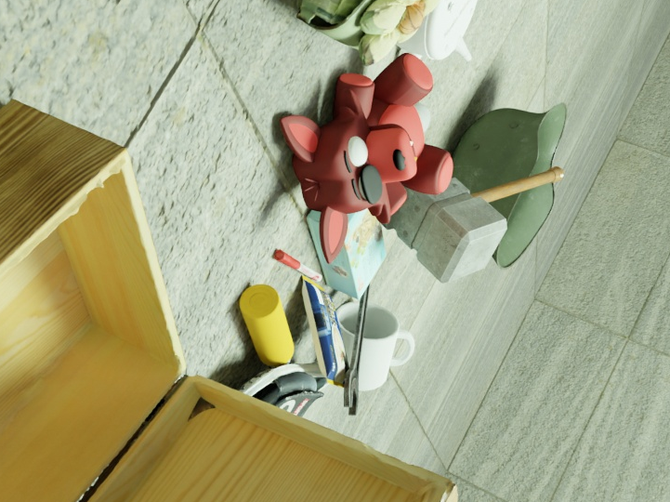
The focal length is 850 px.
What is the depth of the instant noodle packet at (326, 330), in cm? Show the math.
Edge pixels: (314, 281), (336, 384)
True span across the view: about 12.9 cm
Span in the image = sqrt((336 - 314)^2 + (384 - 281)^2) = 105 px
Distance from the camera = focal length * true span / span in the image = 850 * 12.9 / 105 = 104.4 cm
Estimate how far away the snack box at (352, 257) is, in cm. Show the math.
Edge pixels: (356, 212), (356, 299)
True span across the view: about 10.5 cm
Span in the image = 299 - 212 = 87 px
Distance from the camera = focal length * true span / span in the image = 850 * 10.5 / 87 = 102.6 cm
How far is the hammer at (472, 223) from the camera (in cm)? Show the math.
Edge pixels: (401, 225), (561, 178)
True span across the view: about 22.1 cm
Span in the image = sqrt((561 - 401)^2 + (225 - 178)^2) = 167 px
Distance from the camera = focal length * true span / span in the image = 850 * 22.1 / 167 = 112.5 cm
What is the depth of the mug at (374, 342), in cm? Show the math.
Edge pixels: (352, 302), (378, 388)
True span across the view: about 12.7 cm
Span in the image = sqrt((378 - 352)^2 + (388 - 302)^2) = 90 px
Distance from the camera = focal length * true span / span in the image = 850 * 12.7 / 90 = 119.9 cm
